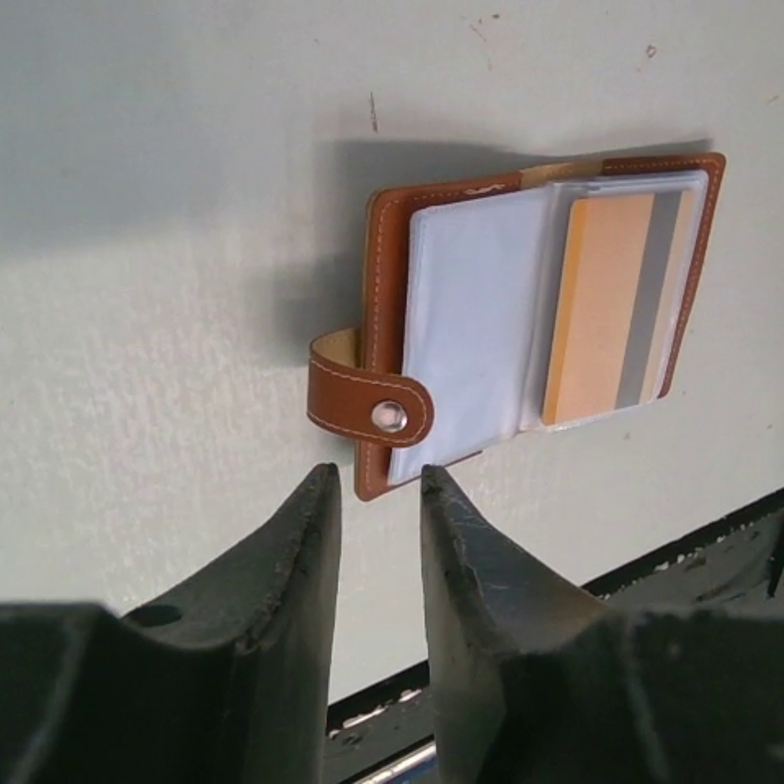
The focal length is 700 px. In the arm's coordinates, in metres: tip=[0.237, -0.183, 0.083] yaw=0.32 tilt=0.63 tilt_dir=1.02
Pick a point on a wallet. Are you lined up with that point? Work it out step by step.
Wallet: at (533, 265)
Where the gripper would land, going straight down: (254, 349)
Error right in the picture ~ 0.090 m
Error up in the picture ~ 0.015 m
Picture right, in the arm's axes = (cos(yaw), sin(yaw)) = (cos(0.32), sin(0.32)) = (0.949, 0.315)
Picture up, in the arm's axes = (-sin(yaw), cos(yaw)) = (-0.315, 0.949)
Move = error right * picture right + error up * picture up = 0.090 * (0.949, 0.315) + 0.015 * (-0.315, 0.949) = (0.081, 0.043) m
Goal = tip + move = (0.237, -0.183) + (0.081, 0.043) = (0.318, -0.140) m
Length of the move = sqrt(0.081**2 + 0.043**2) = 0.092 m
Lined up (within 0.02 m)? 0.092 >= 0.02, so no
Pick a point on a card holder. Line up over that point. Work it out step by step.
Card holder: at (369, 404)
Where the gripper would land, going straight down: (254, 349)
Error right in the picture ~ 0.019 m
Error up in the picture ~ -0.006 m
Picture right, in the arm's axes = (cos(yaw), sin(yaw)) = (cos(0.32), sin(0.32)) = (0.949, 0.315)
Picture up, in the arm's axes = (-sin(yaw), cos(yaw)) = (-0.315, 0.949)
Move = error right * picture right + error up * picture up = 0.019 * (0.949, 0.315) + (-0.006) * (-0.315, 0.949) = (0.020, 0.000) m
Goal = tip + move = (0.237, -0.183) + (0.020, 0.000) = (0.257, -0.183) m
Length of the move = sqrt(0.020**2 + 0.000**2) = 0.02000 m
Lined up to begin with (within 0.02 m)? 0.02000 >= 0.02, so no
